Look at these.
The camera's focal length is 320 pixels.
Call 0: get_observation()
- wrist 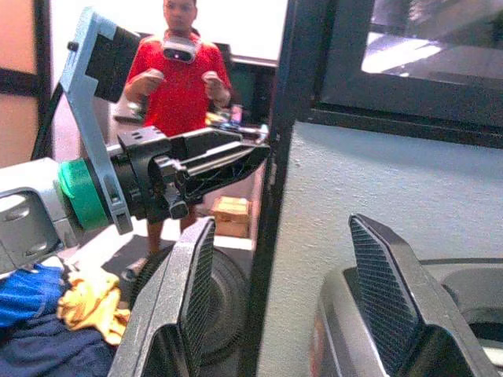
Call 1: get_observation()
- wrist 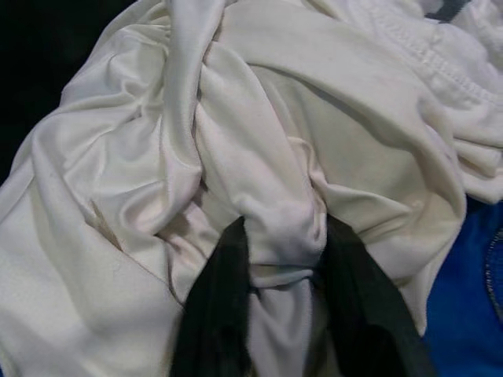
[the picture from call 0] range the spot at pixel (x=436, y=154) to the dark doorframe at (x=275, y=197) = 0.280 meters.
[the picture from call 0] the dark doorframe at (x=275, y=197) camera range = 0.553 meters.
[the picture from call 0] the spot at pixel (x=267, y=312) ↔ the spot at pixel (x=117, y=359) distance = 0.589 meters.
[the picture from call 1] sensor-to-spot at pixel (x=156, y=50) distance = 0.138 meters.
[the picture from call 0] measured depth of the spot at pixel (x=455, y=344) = 0.063 meters.
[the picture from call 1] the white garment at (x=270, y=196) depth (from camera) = 0.093 meters.
